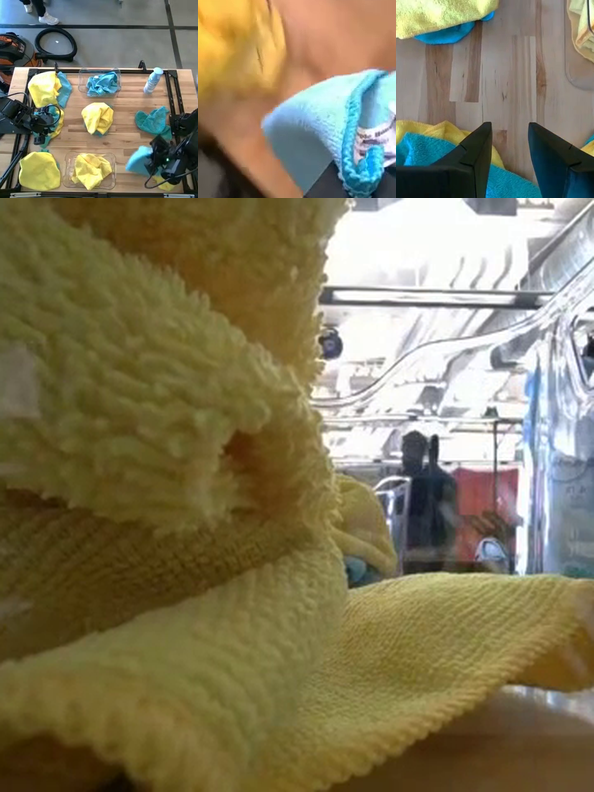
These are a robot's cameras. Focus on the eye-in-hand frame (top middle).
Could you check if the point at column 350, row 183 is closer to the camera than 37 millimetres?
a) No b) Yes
a) No
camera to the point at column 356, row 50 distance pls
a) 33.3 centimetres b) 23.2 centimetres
a) 33.3 centimetres
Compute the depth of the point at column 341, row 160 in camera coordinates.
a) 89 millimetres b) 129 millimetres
a) 89 millimetres
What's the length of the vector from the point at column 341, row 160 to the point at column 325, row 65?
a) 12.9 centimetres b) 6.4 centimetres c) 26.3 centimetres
c) 26.3 centimetres
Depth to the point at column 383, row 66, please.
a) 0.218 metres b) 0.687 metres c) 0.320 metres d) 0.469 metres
c) 0.320 metres
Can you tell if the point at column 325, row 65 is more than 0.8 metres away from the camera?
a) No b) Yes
a) No
